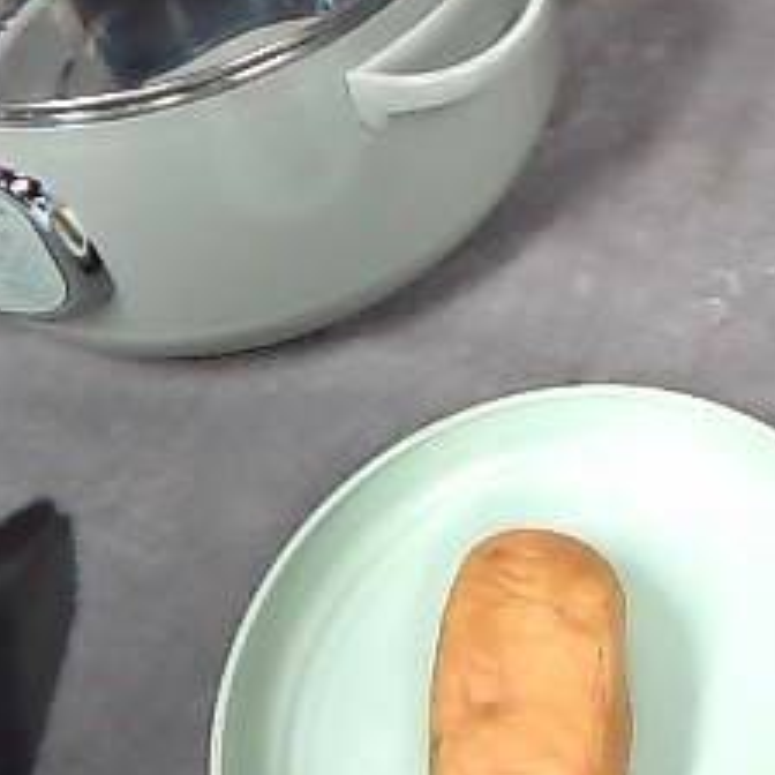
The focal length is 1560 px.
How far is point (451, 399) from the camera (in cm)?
52.8
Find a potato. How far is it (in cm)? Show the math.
Position in the image: (531, 662)
Opposite edges: (430, 700), (627, 700)
Size in the image = 627 - 430 = 197 px
Actual size: about 5.1 cm
Distance from the camera = focal length * actual size / size in the image = 1560 * 5.1 / 197 = 40.4 cm
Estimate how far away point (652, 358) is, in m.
0.528
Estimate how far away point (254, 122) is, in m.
0.463
